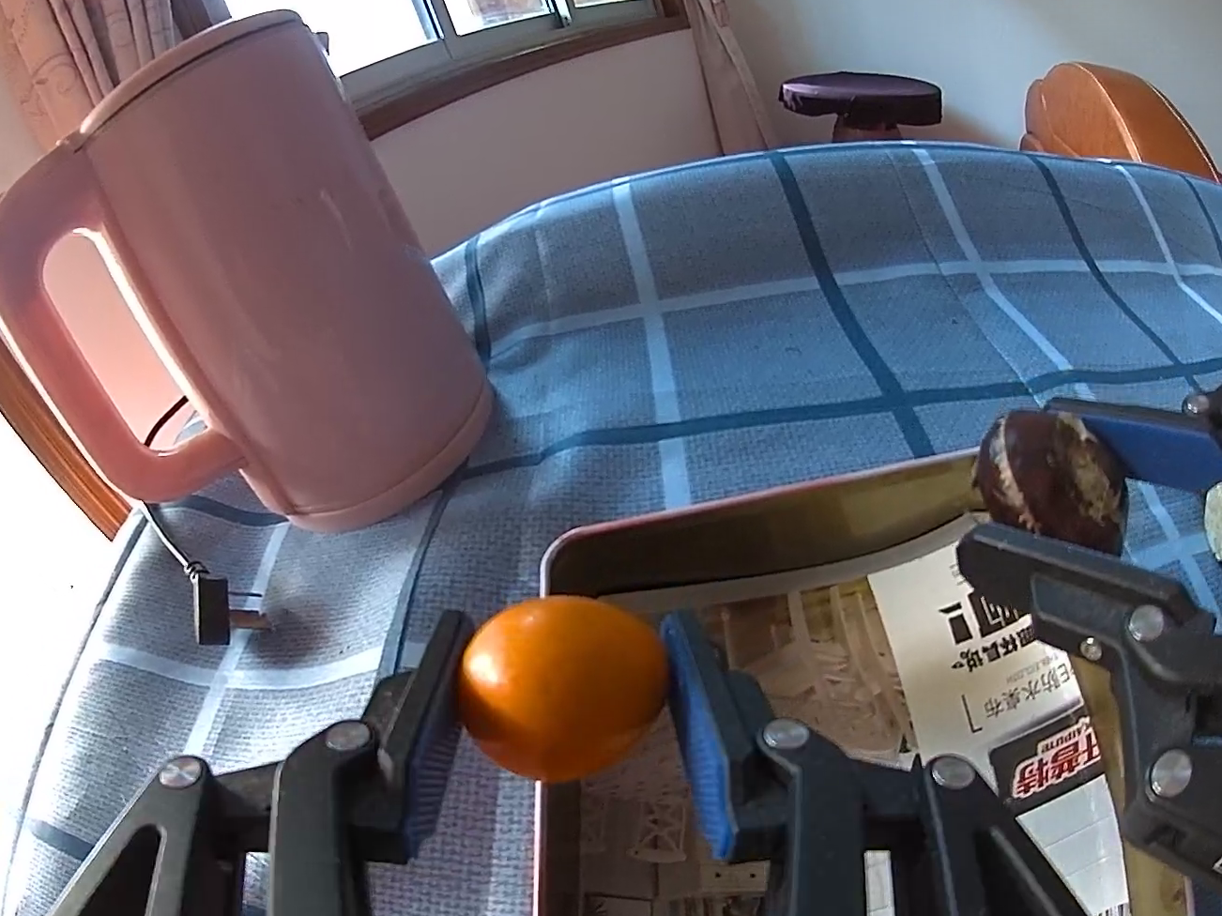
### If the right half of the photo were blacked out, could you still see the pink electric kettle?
yes

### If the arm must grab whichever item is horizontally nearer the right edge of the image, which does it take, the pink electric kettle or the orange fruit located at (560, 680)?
the orange fruit

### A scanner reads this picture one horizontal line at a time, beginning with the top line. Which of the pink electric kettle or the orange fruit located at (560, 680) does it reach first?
the pink electric kettle

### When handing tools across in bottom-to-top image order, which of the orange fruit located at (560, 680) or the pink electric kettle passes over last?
the pink electric kettle

